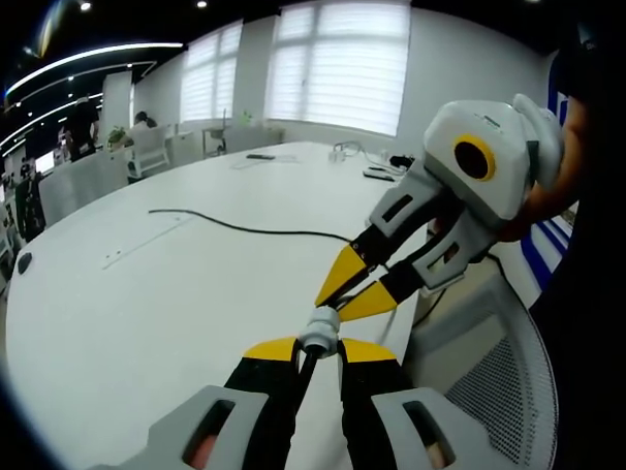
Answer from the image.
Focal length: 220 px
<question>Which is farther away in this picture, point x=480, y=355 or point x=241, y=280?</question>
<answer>Point x=241, y=280.</answer>
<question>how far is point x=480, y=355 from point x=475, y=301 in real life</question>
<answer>7.3 cm.</answer>
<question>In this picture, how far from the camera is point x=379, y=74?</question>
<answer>190.3 cm.</answer>
